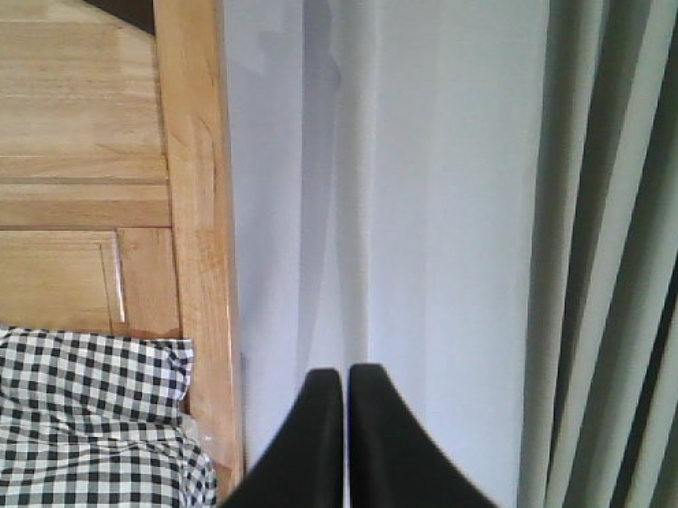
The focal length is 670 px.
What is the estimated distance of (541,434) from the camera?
111.9cm

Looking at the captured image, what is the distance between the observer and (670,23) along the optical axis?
88.3 cm

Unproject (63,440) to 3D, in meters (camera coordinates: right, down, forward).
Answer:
(-0.288, 0.195, 0.719)

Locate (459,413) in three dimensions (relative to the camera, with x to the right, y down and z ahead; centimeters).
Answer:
(17.1, 22.5, 96.5)

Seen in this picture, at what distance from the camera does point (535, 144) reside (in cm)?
85.3

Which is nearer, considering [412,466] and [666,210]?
[412,466]

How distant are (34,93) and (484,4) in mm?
520

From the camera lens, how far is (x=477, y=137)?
858 millimetres

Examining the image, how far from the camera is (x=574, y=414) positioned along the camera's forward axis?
3.646 feet

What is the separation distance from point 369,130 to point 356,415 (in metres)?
0.722

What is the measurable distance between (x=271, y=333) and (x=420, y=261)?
23.0cm

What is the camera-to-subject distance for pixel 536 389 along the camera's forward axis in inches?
42.61

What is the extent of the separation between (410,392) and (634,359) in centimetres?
38.5

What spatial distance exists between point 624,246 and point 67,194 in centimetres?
80.2

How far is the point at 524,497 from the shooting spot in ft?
3.852

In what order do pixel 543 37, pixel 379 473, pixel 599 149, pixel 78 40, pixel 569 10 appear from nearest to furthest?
pixel 379 473, pixel 78 40, pixel 543 37, pixel 569 10, pixel 599 149

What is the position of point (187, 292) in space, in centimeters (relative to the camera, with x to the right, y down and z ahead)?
(-17.8, 4.6, 80.0)

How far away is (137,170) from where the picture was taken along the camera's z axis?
75.1 cm

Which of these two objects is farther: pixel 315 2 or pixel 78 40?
pixel 315 2

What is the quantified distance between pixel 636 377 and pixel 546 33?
1.924 feet

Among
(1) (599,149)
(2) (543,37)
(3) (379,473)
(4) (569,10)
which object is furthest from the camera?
(1) (599,149)

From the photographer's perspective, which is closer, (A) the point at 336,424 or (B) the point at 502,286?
(A) the point at 336,424

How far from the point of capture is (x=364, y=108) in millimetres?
793
